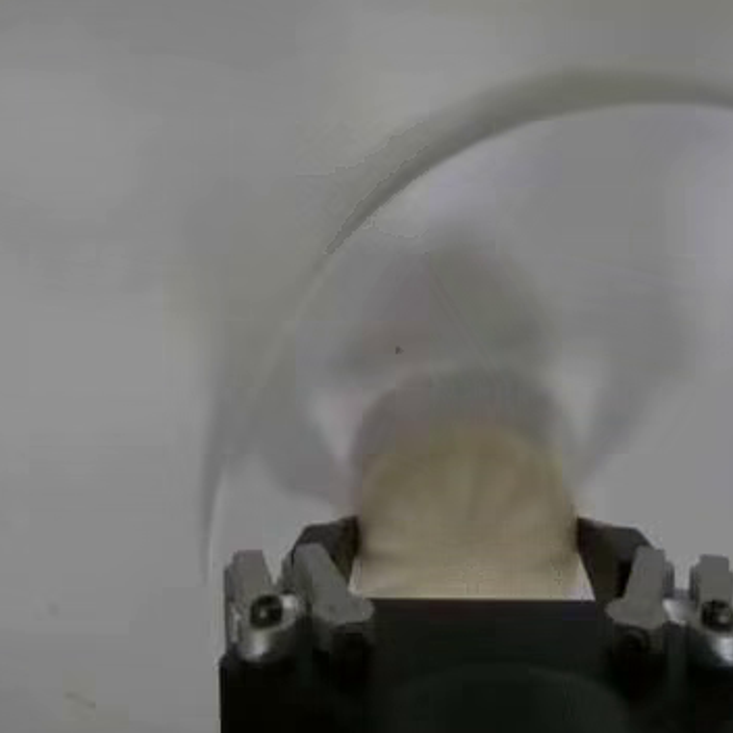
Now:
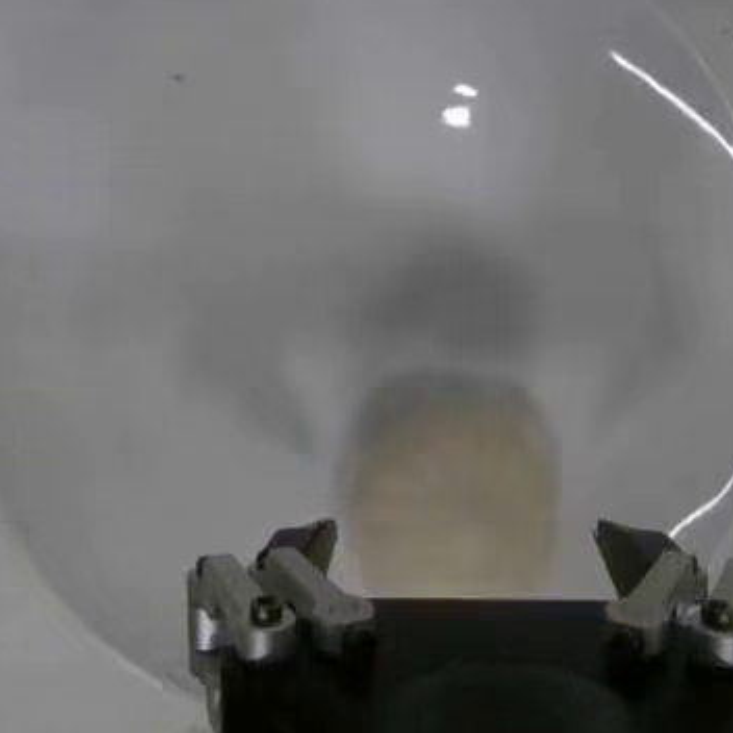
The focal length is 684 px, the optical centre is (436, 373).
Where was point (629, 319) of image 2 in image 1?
out of view
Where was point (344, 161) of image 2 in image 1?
[574, 402]
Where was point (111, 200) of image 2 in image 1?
[349, 487]
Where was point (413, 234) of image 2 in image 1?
[652, 469]
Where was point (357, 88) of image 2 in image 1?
[582, 322]
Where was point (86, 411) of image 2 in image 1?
hidden
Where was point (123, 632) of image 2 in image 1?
out of view
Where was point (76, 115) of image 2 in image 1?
[309, 411]
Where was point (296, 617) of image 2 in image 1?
on the gripper
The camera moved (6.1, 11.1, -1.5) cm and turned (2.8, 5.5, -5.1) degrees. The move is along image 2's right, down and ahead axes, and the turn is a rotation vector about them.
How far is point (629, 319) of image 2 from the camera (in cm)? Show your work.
In image 1: out of view, so can't triangulate
Estimated depth ≈ 28.8 cm
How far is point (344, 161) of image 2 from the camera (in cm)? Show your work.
In image 1: (574, 402)
Lens distortion: small
With the camera's turn undone = (574, 402) rotated by (-2.8, -5.5, 5.1) degrees = (503, 444)
Parallax in y = 444 - 161 = 283 px
Pixels from centre = 444 - 373 = 71 px
Depth = (focal length · move down - pixels from centre · move ahead) / parallax = (684 · 11.1 - 71 · (-1.5)) / 283 = (7592.4 - (-106.5)) / 283 = 7698.9 / 283 = 27.2 cm
